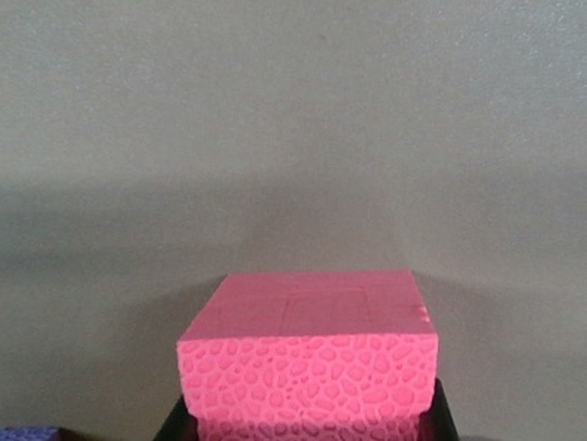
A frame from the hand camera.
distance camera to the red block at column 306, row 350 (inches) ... 5.2
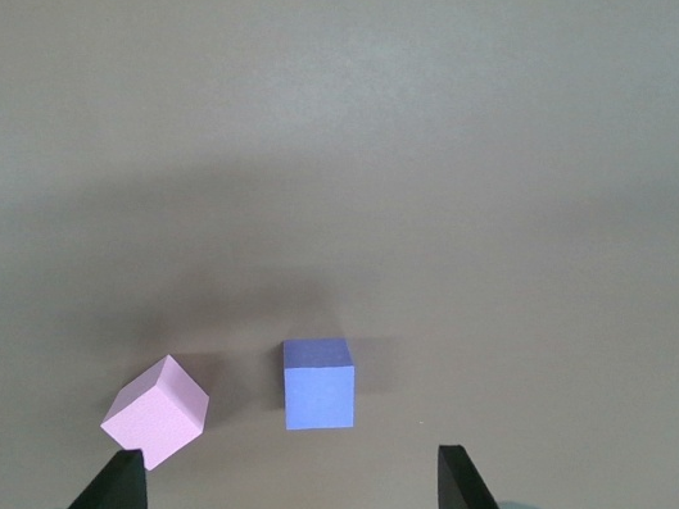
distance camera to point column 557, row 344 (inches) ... 19.9
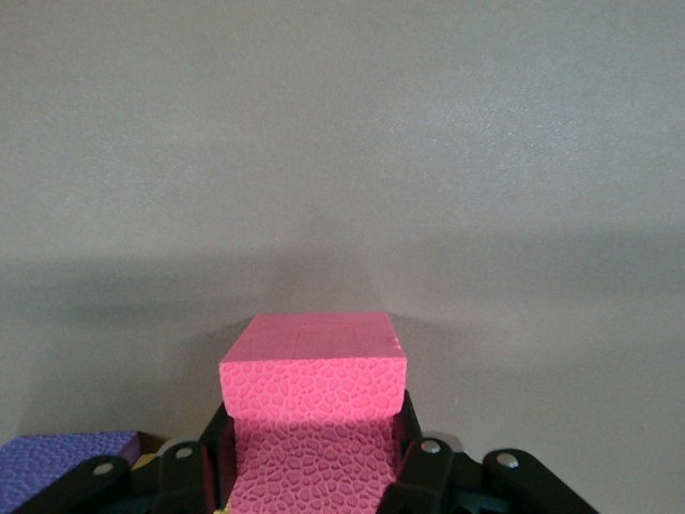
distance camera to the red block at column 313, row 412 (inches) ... 5.2
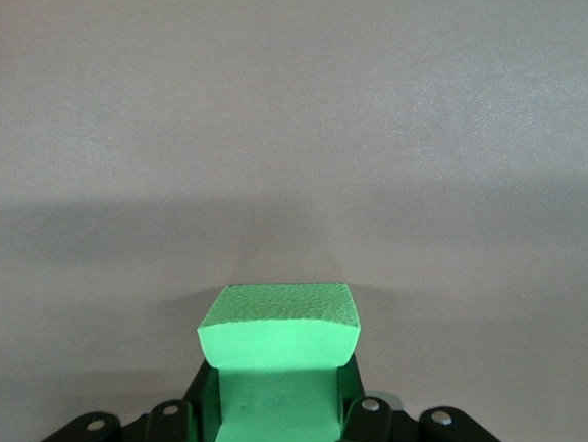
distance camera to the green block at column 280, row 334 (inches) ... 5.2
